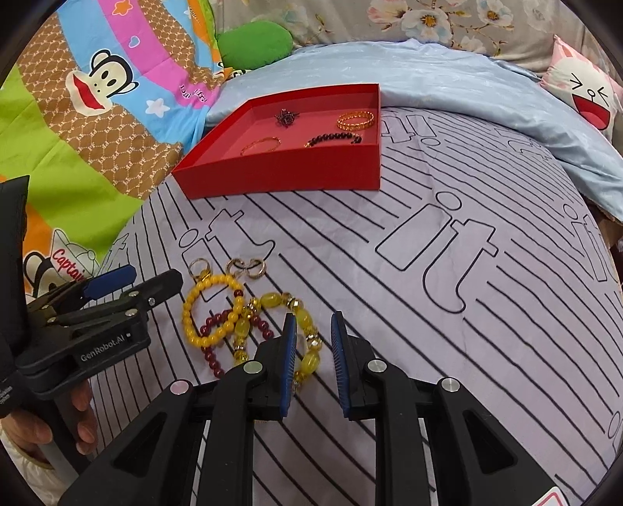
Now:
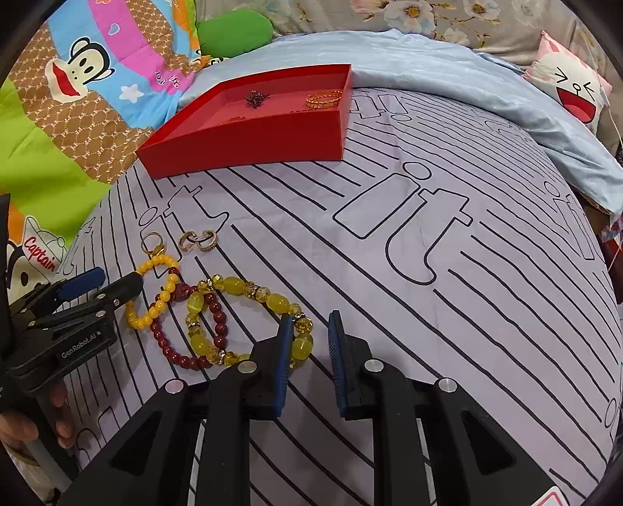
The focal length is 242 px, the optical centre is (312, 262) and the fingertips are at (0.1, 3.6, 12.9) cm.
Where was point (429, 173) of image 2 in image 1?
[459, 203]
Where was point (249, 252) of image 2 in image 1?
[299, 281]
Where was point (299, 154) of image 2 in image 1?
[338, 183]
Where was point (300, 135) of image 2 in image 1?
[340, 166]
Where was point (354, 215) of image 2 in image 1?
[394, 248]
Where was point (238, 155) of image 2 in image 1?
[278, 181]
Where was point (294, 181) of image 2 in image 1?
[336, 210]
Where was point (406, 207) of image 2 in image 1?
[440, 239]
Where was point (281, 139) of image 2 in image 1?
[322, 169]
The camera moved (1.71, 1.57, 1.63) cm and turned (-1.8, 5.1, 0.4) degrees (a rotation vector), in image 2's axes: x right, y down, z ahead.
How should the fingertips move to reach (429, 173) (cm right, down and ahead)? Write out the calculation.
Same point in image 1: (459, 203)
Lens distortion: too large to triangulate
Estimated depth ≈ 18.2 cm
Right of the camera ≈ 10.1 cm
Down from the camera ≈ -7.7 cm
From the fingertips = (right, down, depth) - fingertips = (10.1, -7.7, 18.2) - (0.1, 3.6, 12.9) = (10.0, -11.3, 5.3) cm
Between the fingers? no
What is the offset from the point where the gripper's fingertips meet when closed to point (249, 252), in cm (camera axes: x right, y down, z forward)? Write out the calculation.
Same point in image 1: (299, 281)
Lens distortion: small
With the camera's turn undone = (299, 281) rotated by (1.8, -5.1, -0.4) degrees = (277, 274)
Shift in x = 277 - 249 = 28 px
Pixels from centre = 277 - 312 = -35 px
Depth = (focal length · move right - pixels from centre · move ahead) / shift = (242 · 1.71 - (-35) · 1.63) / 28 = (413.82 - (-57.05)) / 28 = 470.87 / 28 = 16.8 cm
Right of the camera = (x - centre x) · depth / focal length = (249 - 312) · 16.8 / 242 = -4.4 cm
Down from the camera = (y - centre y) · depth / focal length = (252 - 262) · 16.8 / 242 = -0.7 cm
From the fingertips = (right, down, depth) - fingertips = (-4.4, -0.7, 16.8) - (0.1, 3.6, 12.9) = (-4.5, -4.3, 3.9) cm
Between the fingers? no
